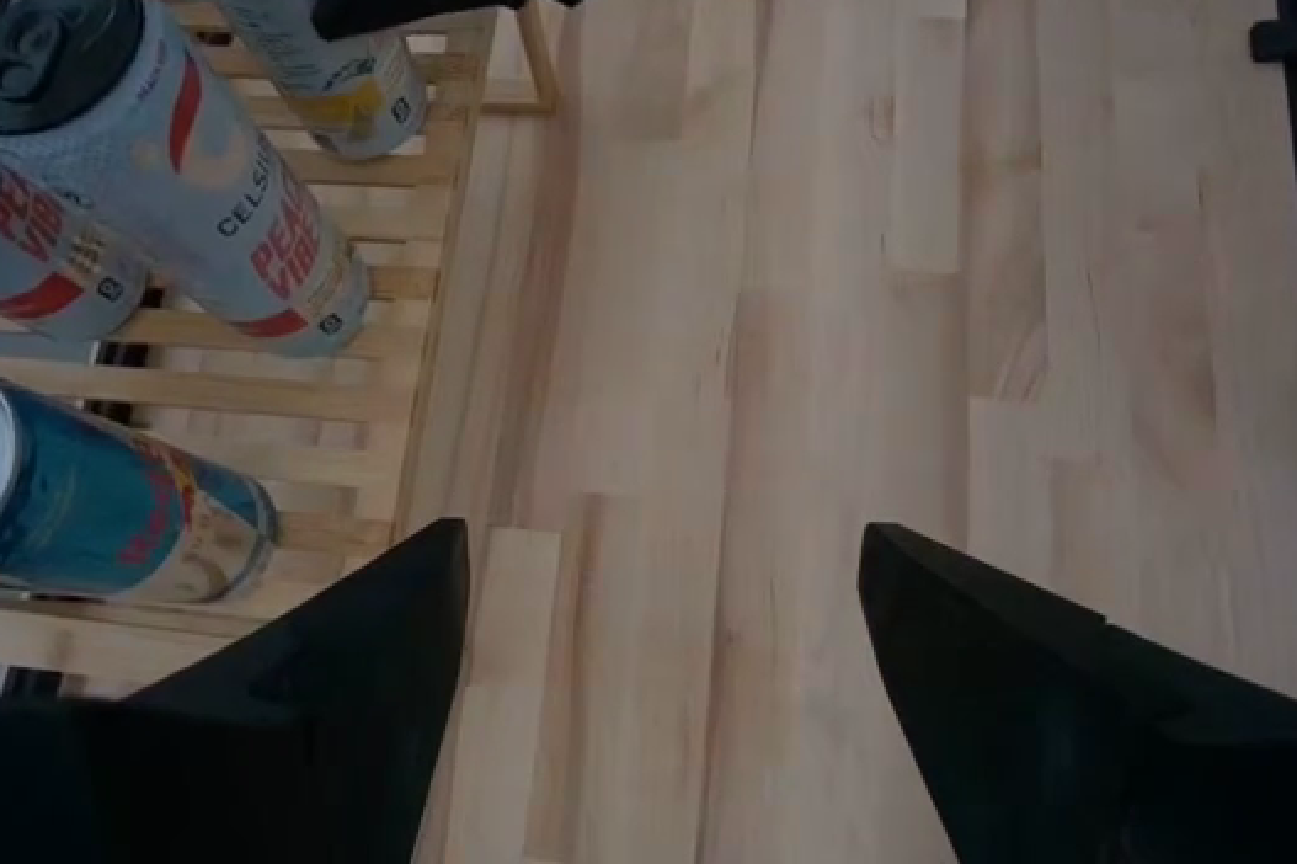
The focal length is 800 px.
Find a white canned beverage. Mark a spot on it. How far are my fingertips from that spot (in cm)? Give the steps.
Where the fingertips would meet: at (682, 568), depth ≈ 11.0 cm
White canned beverage: at (70, 75), depth ≈ 18.5 cm
Forward = object depth - fingertip depth = 18.5 - 11.0 = 7.5 cm
Right of the fingertips ≈ -13.6 cm
Down from the fingertips ≈ -10.2 cm
Total distance = √(forward² + right² + down²) = √(7.5² + (-13.6)² + (-10.2)²) = 18.6 cm
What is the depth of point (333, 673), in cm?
6.4
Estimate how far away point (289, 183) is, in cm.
25.6
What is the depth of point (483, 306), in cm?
50.6
